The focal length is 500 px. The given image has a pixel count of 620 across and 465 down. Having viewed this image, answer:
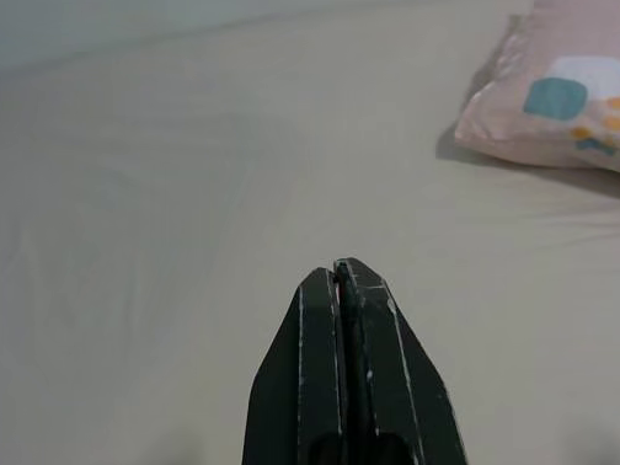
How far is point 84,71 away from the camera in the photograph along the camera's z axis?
2.753 ft

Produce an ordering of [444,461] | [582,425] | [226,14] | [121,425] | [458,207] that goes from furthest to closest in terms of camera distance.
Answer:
1. [226,14]
2. [458,207]
3. [121,425]
4. [582,425]
5. [444,461]

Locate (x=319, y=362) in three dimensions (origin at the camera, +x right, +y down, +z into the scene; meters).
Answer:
(0.001, 0.019, 0.076)

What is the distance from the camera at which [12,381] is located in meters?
0.457

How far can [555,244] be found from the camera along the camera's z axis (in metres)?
0.465

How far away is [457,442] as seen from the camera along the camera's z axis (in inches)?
2.63

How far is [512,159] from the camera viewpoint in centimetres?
51.6

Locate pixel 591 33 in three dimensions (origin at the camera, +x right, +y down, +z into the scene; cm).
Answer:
(26.9, -19.1, 48.2)

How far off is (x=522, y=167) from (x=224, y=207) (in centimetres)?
32.1

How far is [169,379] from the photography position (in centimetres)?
43.0

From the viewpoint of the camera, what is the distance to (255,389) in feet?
0.247

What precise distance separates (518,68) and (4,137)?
2.408ft

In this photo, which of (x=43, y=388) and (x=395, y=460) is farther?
(x=43, y=388)

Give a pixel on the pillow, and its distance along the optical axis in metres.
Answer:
(592,69), 0.458 metres

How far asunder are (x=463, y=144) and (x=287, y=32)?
0.437 metres

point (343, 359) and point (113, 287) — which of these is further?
point (113, 287)

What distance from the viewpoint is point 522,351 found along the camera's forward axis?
40.3 cm

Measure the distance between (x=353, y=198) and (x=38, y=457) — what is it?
1.208 ft
